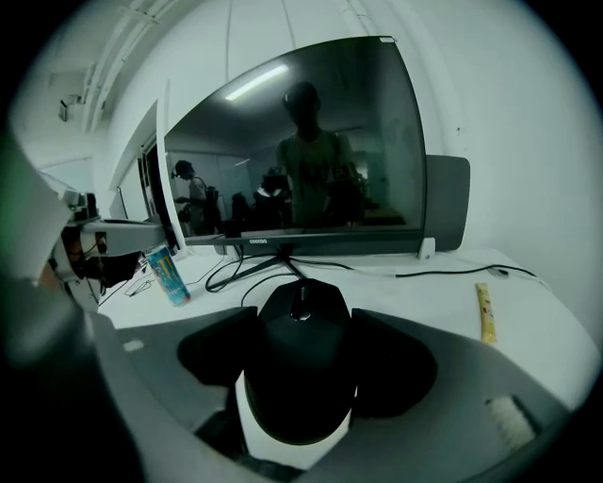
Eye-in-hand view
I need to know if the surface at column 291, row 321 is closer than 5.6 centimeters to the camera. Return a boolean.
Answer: false
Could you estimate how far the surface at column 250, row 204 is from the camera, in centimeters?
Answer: 26.5 centimeters
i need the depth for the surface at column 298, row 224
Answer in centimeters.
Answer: 25.2 centimeters
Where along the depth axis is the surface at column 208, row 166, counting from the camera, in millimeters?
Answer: 261 millimeters
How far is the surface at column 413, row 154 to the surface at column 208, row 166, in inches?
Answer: 15.1 inches
